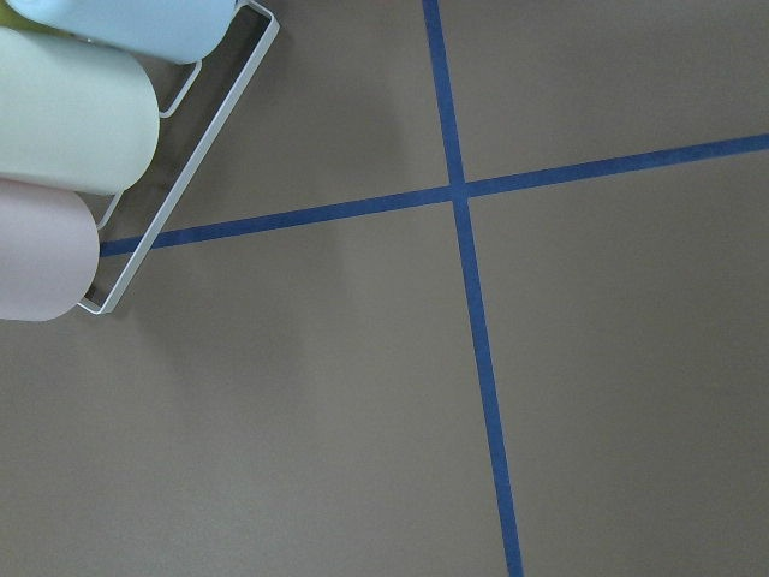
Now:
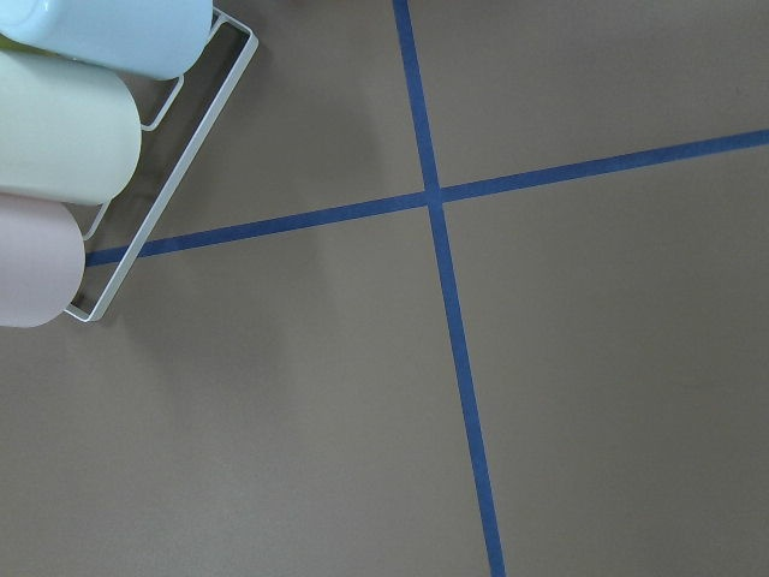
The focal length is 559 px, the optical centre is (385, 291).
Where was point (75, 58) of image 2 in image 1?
[92, 39]
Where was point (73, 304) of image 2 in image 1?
[85, 296]
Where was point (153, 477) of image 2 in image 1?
[164, 475]
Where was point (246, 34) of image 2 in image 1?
[267, 18]
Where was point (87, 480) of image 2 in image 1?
[96, 476]
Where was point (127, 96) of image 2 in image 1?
[145, 81]
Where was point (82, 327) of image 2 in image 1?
[93, 320]
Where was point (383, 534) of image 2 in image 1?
[399, 537]
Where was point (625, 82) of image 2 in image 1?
[660, 75]
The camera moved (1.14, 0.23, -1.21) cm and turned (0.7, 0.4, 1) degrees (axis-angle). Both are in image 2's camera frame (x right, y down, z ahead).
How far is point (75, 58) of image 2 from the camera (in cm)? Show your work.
Same point in image 1: (92, 39)
Lens distortion: small
Without the rotation = (92, 39) rotated by (-0.7, -0.4, -1) degrees = (84, 51)
Shift in x = 84 - 75 = 9 px, too small to triangulate
Estimated depth: about 26.5 cm
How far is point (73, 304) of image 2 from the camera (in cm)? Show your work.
Same point in image 1: (85, 296)
Lens distortion: small
Without the rotation = (85, 296) rotated by (-0.7, -0.4, -1) degrees = (80, 308)
Shift in x = 80 - 73 = 7 px, too small to triangulate
Estimated depth: about 38.9 cm
